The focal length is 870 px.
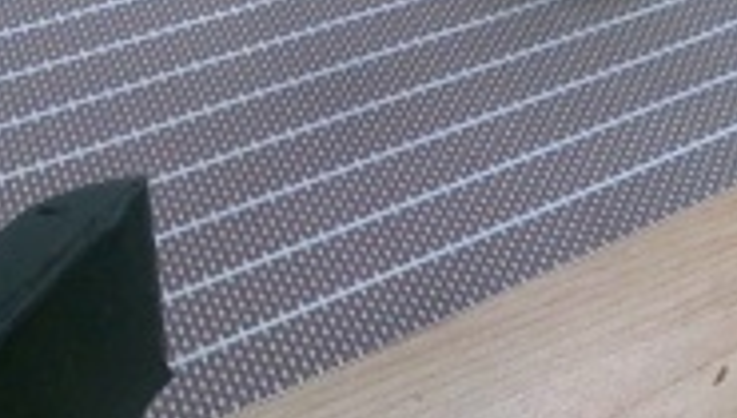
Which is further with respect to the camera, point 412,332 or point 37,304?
point 412,332

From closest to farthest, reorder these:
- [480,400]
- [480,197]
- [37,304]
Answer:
1. [37,304]
2. [480,400]
3. [480,197]

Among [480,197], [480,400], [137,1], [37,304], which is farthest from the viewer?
[137,1]

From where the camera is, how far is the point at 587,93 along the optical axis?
19.0 centimetres

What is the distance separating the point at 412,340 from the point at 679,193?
0.065m

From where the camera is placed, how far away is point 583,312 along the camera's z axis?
0.162 m

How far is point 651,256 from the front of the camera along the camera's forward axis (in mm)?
168

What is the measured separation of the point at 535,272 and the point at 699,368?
0.114ft

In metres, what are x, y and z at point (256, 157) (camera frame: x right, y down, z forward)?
(-0.022, -0.011, 0.179)

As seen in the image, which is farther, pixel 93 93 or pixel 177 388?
pixel 93 93

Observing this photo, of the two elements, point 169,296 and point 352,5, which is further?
point 352,5

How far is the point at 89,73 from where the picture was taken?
190mm

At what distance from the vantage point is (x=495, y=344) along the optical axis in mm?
159

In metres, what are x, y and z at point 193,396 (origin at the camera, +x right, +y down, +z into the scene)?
(-0.030, 0.032, 0.154)

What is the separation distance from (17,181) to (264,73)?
0.054m

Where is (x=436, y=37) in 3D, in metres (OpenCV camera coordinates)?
(0.016, -0.040, 0.197)

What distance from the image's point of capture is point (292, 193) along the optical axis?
6.89 inches

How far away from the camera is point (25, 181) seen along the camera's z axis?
17.6cm

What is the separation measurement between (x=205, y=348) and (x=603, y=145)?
0.299 feet

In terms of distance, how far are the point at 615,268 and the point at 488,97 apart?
48 millimetres

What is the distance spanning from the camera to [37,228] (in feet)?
0.267

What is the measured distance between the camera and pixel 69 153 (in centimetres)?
17.9

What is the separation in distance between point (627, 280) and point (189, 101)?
98 mm
